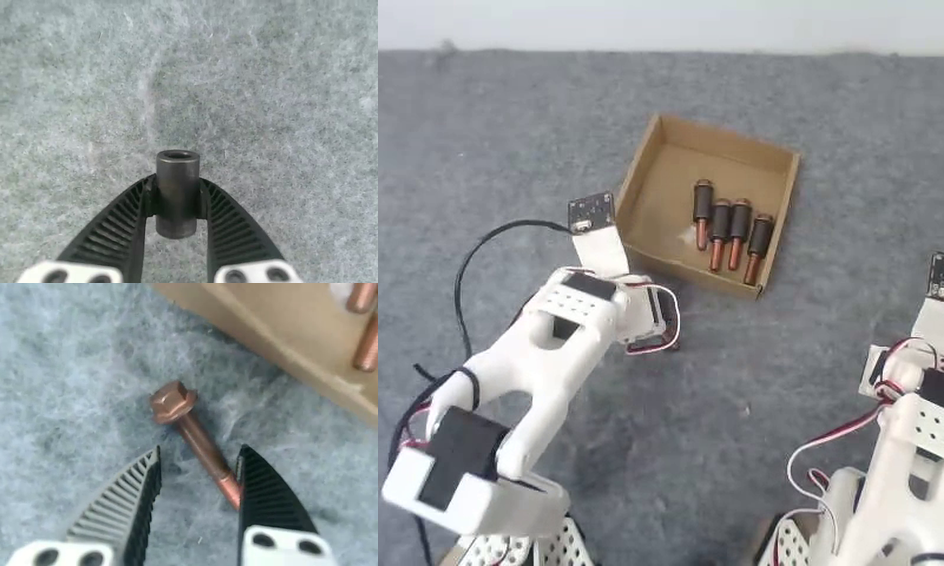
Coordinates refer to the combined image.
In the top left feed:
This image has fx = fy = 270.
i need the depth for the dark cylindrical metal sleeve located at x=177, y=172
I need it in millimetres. 116 mm
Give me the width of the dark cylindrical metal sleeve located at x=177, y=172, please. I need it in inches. 0.7 in
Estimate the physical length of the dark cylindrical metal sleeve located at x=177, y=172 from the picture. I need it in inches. 1.6 in
